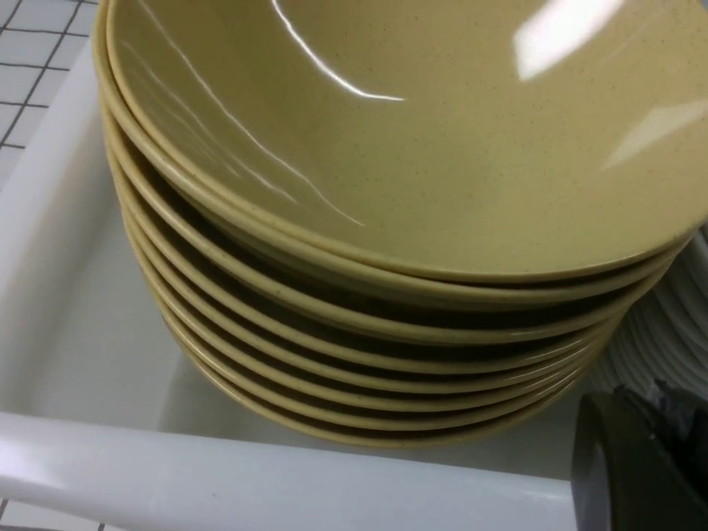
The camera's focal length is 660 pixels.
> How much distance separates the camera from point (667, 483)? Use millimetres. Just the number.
82
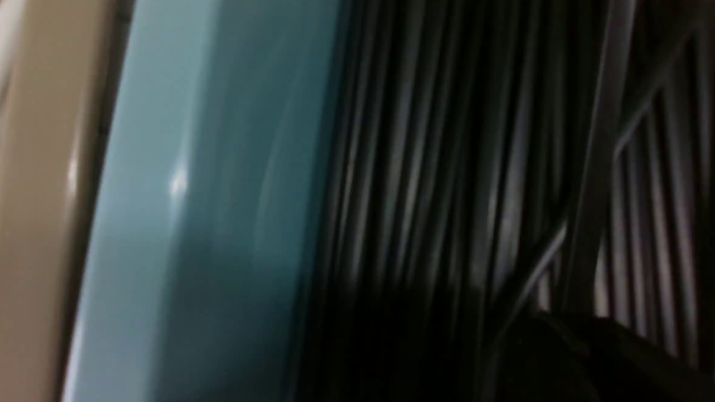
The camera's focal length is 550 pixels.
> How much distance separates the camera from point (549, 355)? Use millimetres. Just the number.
95
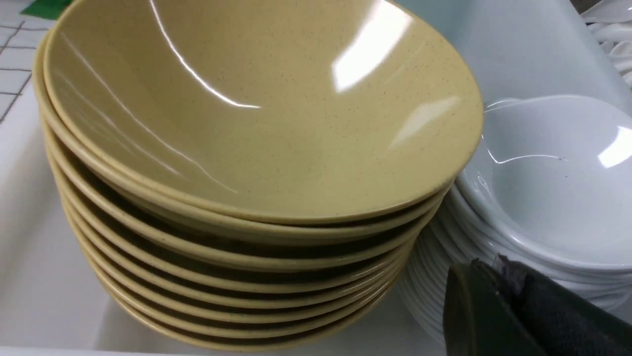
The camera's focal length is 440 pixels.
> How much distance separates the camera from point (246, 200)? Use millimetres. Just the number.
266
